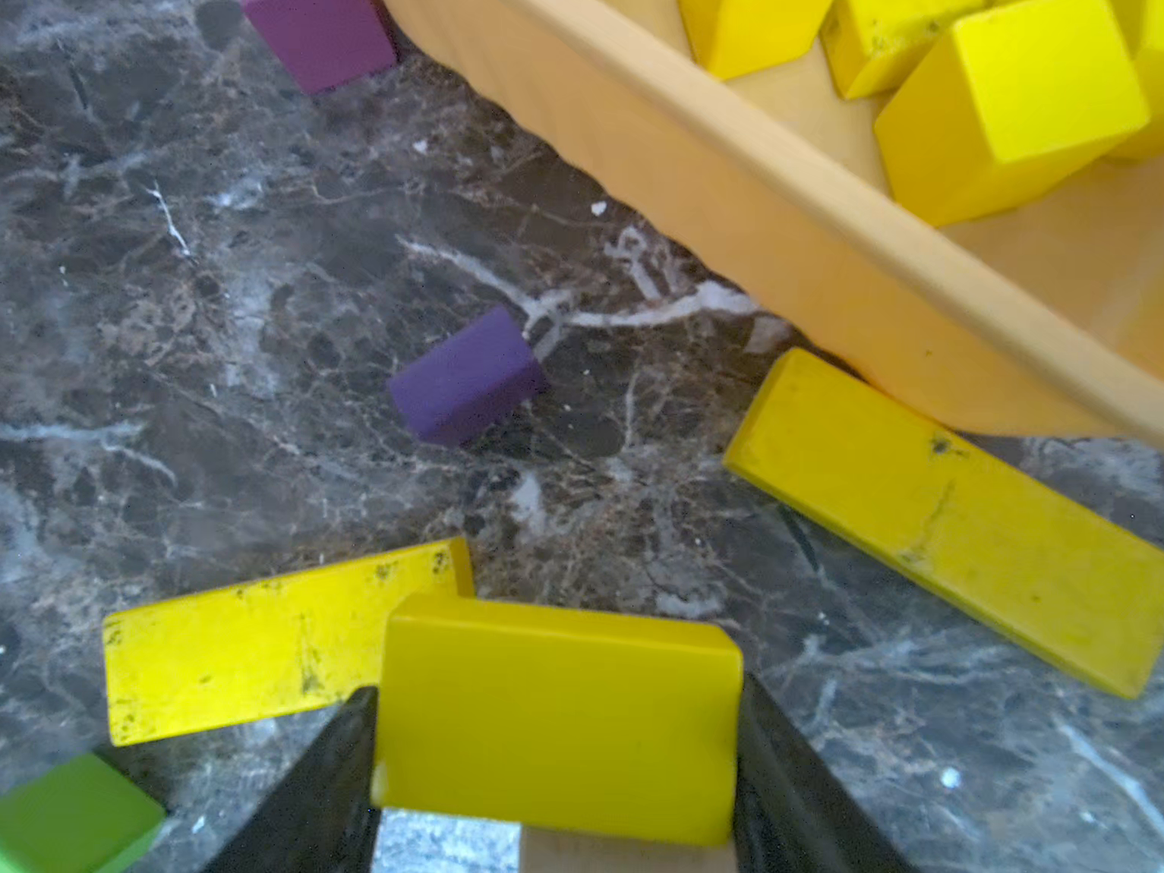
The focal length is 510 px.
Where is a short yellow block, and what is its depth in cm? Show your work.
Position in the image: (1008, 549)
Opposite edges: (924, 587), (996, 460)
Size in the image = √((996 − 924)² + (587 − 460)²) = 146 px
True size ≈ 3.1 cm
Depth = focal length × true size / size in the image = 510 × 3.1 / 146 = 10.8 cm
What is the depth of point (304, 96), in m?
0.15
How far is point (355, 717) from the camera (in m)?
0.08
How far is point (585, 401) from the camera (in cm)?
13.6
